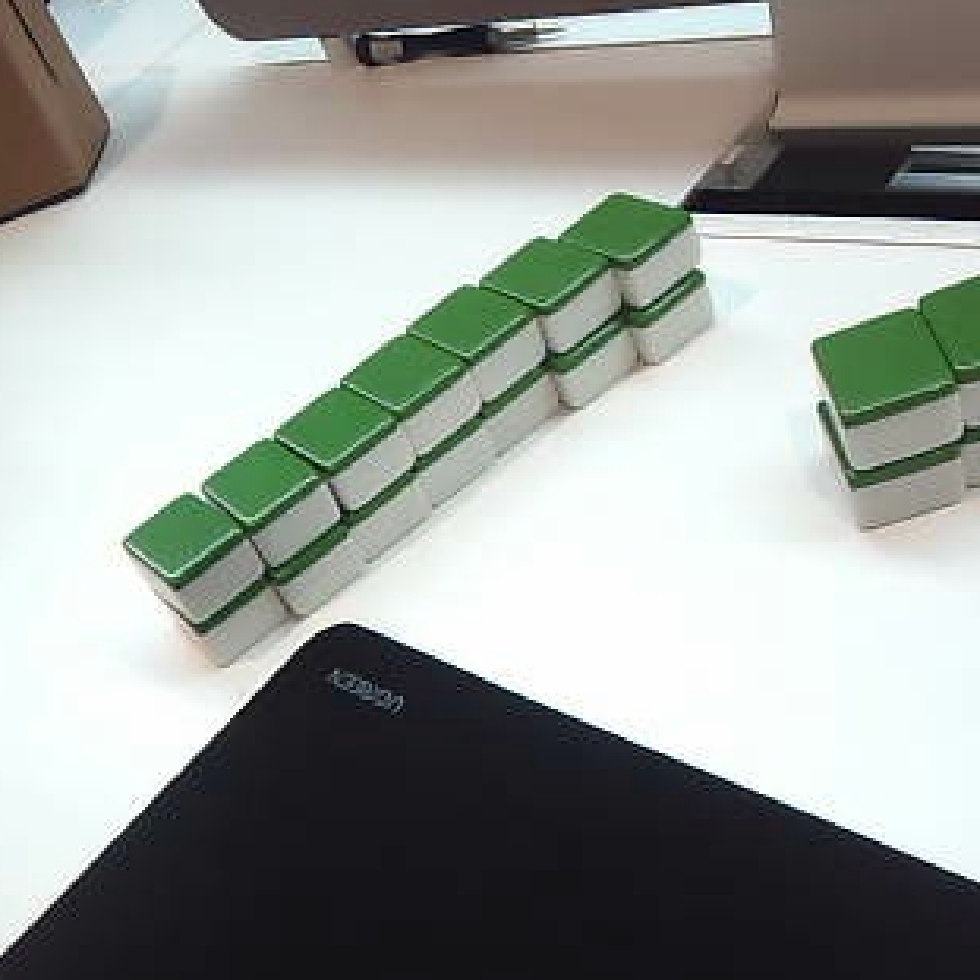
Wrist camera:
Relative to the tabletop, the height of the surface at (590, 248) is 45mm.
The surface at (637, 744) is 0mm above the tabletop.
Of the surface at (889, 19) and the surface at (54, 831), the surface at (889, 19) is higher.
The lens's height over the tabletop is 315mm.
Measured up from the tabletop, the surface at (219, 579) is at 33mm.
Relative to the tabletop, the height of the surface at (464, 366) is 43mm.
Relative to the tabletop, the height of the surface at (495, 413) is 18mm.
